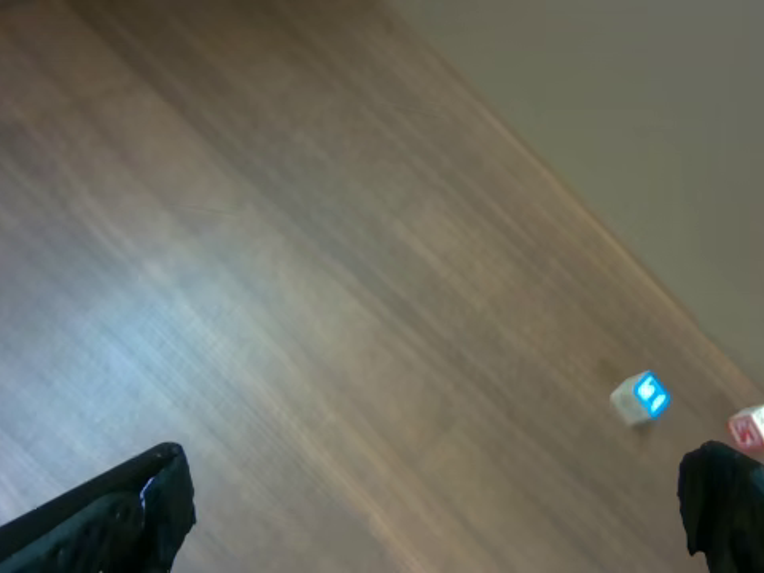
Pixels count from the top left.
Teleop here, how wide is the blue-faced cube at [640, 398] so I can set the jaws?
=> Just about 43 mm.
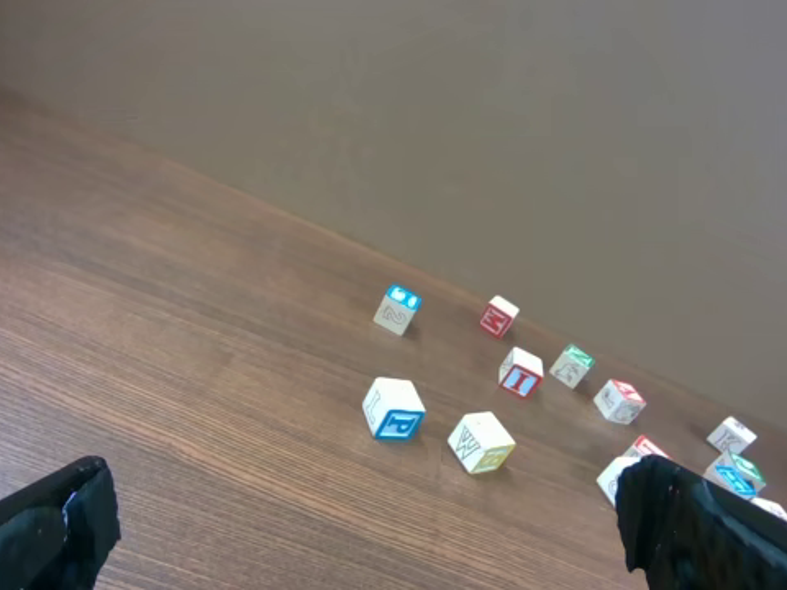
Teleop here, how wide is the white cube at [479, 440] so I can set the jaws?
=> Just about 37 mm.
